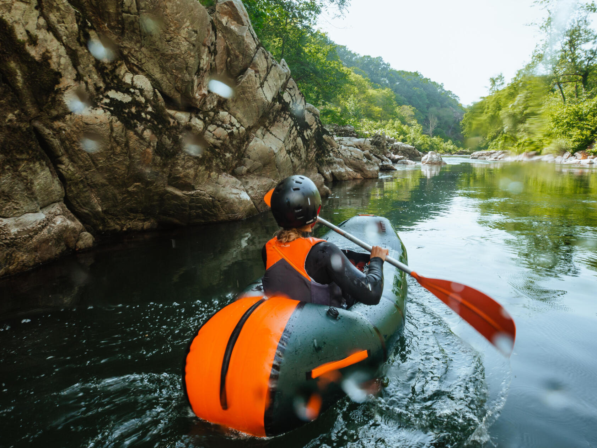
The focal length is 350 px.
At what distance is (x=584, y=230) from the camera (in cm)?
646

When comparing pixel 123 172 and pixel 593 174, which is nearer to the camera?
pixel 123 172

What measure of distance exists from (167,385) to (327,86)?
1819 cm

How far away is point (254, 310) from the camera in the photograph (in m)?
1.99

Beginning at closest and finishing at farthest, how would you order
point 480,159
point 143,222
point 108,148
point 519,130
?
point 519,130 < point 108,148 < point 143,222 < point 480,159

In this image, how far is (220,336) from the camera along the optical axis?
1886 millimetres

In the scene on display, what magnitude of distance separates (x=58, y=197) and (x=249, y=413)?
4.80 m

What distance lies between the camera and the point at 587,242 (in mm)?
5741

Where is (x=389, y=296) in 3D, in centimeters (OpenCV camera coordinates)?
(76, 61, 290)

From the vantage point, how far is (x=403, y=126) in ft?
146

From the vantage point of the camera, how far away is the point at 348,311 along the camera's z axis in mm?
2288

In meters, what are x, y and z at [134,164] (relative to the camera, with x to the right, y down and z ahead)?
(-2.74, -1.00, 5.76)

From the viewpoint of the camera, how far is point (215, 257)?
17.3ft

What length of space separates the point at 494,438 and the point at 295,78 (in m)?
17.5

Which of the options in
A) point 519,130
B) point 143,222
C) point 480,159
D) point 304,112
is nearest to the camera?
point 519,130

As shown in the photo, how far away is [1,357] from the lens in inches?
106

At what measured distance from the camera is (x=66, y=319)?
11.0 ft

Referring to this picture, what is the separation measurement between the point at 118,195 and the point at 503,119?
5643 millimetres

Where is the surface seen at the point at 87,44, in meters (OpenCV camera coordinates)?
(-3.06, -2.60, 4.98)

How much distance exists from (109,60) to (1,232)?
2.95m

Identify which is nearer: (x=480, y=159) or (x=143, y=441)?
(x=143, y=441)

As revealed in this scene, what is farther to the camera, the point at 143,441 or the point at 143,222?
the point at 143,222

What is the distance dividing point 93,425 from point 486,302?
274 cm
